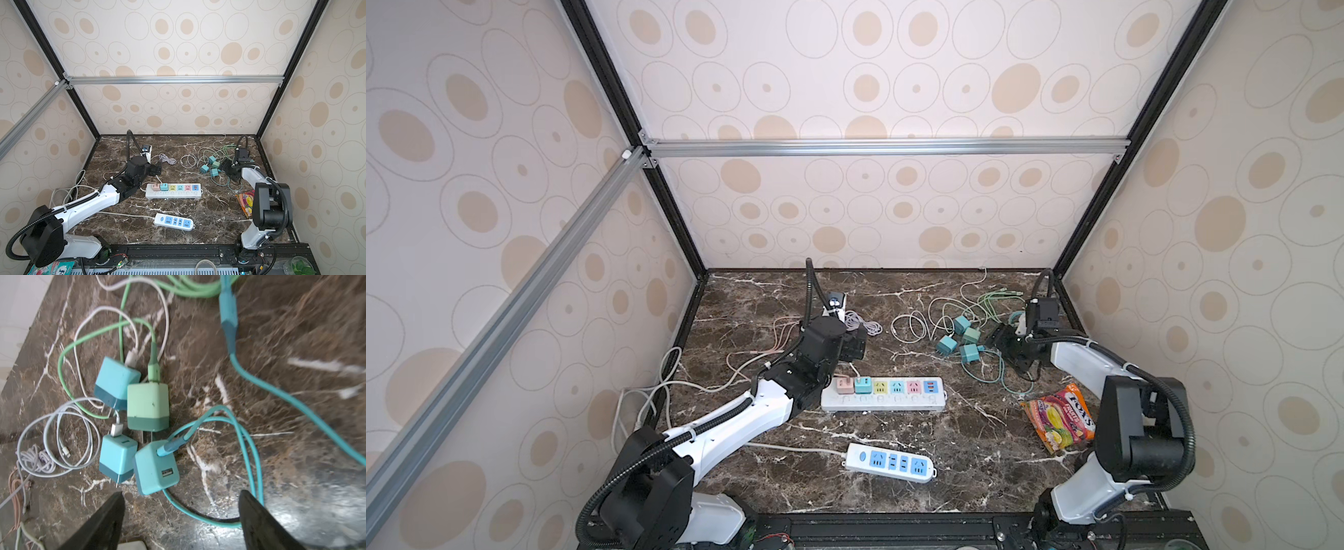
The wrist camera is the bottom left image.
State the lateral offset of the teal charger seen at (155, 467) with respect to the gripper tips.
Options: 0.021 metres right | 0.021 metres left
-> 0.021 metres left
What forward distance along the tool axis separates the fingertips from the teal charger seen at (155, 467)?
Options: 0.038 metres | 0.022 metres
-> 0.038 metres
